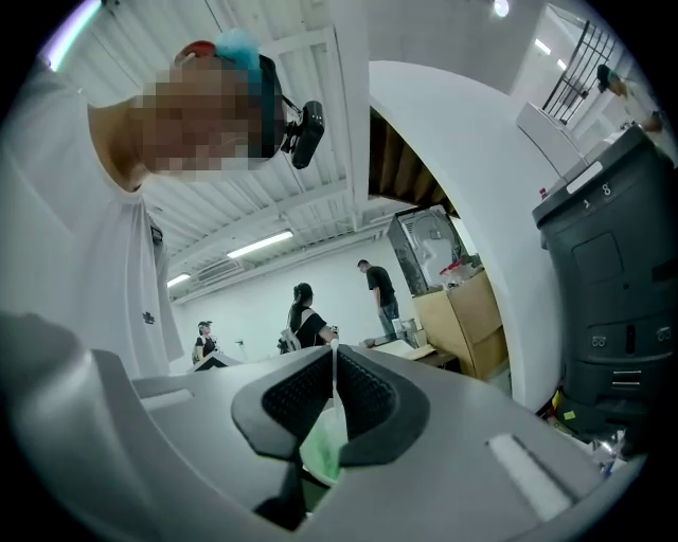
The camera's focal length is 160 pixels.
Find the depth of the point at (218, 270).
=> about 305.0 centimetres
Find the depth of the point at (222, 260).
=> about 301.1 centimetres
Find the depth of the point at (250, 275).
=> about 332.1 centimetres
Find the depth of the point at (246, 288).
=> about 349.5 centimetres
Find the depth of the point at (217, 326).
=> about 332.0 centimetres
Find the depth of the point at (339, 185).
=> about 205.4 centimetres
